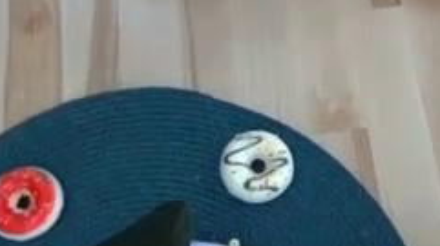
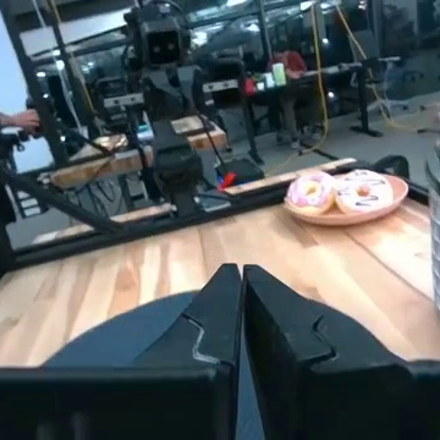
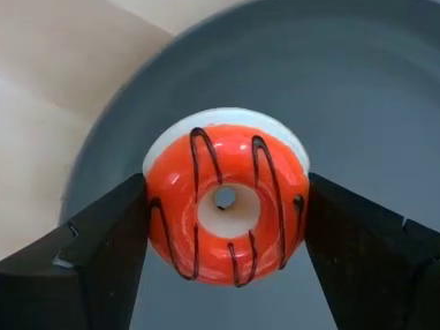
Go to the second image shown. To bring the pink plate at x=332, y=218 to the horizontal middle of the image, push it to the left.
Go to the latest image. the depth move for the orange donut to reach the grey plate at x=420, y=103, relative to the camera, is farther
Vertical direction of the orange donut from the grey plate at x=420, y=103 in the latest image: down
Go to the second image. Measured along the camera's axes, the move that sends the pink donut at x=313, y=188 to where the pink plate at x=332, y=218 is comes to 1.2 cm to the right, 4.9 cm down and 6.2 cm back.
